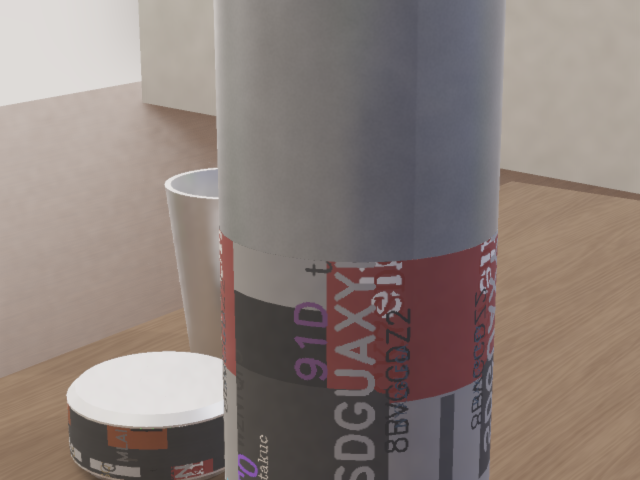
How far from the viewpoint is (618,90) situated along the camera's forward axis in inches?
167.02

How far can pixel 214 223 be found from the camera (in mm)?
670

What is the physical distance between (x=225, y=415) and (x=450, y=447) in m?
0.074

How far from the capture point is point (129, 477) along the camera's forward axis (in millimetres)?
567

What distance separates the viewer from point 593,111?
4.324 metres

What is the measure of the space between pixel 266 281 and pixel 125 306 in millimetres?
2833

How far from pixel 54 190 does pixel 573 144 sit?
176.5cm

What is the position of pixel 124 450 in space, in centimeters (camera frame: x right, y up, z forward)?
(-8.5, -9.2, 56.4)

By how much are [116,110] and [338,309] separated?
5.538 meters

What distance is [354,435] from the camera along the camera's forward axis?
38.2cm

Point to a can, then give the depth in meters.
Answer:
(149, 417), 0.561 meters

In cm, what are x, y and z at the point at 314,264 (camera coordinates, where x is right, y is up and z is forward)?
(-0.2, -0.7, 36.9)

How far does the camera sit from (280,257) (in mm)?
374

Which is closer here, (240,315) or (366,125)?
(366,125)

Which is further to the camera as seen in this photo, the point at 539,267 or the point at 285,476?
the point at 539,267

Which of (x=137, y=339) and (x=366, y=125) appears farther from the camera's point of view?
(x=137, y=339)

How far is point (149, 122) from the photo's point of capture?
5516 millimetres

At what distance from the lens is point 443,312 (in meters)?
0.379
